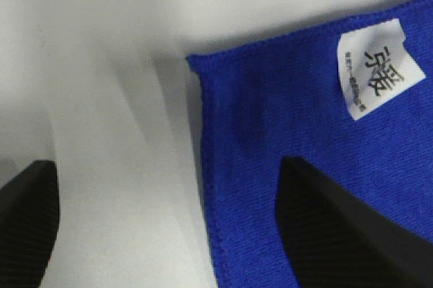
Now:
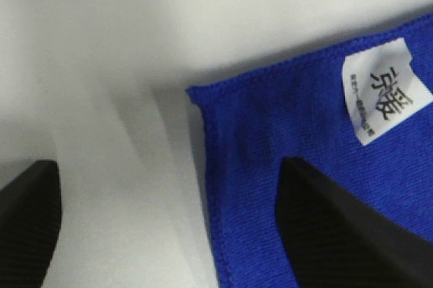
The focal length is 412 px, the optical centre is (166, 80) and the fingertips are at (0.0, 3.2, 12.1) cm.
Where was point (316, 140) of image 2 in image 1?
[309, 114]
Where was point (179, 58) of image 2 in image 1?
[179, 28]
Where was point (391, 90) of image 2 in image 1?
[384, 67]
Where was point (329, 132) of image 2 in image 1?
[322, 108]
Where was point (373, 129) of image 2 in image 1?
[365, 104]
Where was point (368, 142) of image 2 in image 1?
[360, 118]
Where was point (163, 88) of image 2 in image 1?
[163, 56]
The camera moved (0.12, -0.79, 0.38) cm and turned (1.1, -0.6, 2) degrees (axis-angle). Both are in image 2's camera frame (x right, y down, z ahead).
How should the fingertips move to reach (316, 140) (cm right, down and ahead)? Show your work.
In image 1: (309, 114)
Lens distortion: small
Corrected for the turn = (309, 114) rotated by (-1.1, 0.6, -2) degrees = (315, 117)
Disparity in y = 117 − 140 = -23 px
Pixels from centre = 117 − 80 = 37 px
Depth = (focal length × move down − pixels from centre × move ahead) ÷ disparity = (412 × (-0.79) − 37 × 0.38) ÷ (-23) = (-325.48 − 14.06) ÷ (-23) = -339.54 ÷ (-23) = 14.8 cm
Right of the camera = (x − centre x) × depth ÷ focal length = (316 − 166) × 14.8 ÷ 412 = 5.4 cm
Down from the camera = (y − centre y) × depth ÷ focal length = (140 − 80) × 14.8 ÷ 412 = 2.2 cm
From the fingertips = (right, down, depth) − fingertips = (5.4, 2.2, 14.8) − (0.0, 3.2, 12.1) = (5.4, -1.0, 2.7) cm
Between the fingers? no
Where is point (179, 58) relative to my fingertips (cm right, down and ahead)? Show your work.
In image 1: (179, 28)
Lens distortion: small
Corrected for the turn = (179, 28) rotated by (-1.1, 0.6, -2) degrees = (182, 36)
Disparity in y = 36 − 58 = -22 px
Pixels from centre = 36 − 80 = -44 px
Depth = (focal length × move down − pixels from centre × move ahead) ÷ disparity = (412 × (-0.79) − (-44) × 0.38) ÷ (-22) = (-325.48 − (-16.72)) ÷ (-22) = -308.76 ÷ (-22) = 14.0 cm
Right of the camera = (x − centre x) × depth ÷ focal length = (179 − 166) × 14.0 ÷ 412 = 0.4 cm
Down from the camera = (y − centre y) × depth ÷ focal length = (58 − 80) × 14.0 ÷ 412 = -0.7 cm
From the fingertips = (right, down, depth) − fingertips = (0.4, -0.7, 14.0) − (0.0, 3.2, 12.1) = (0.4, -3.9, 1.9) cm
Between the fingers? no
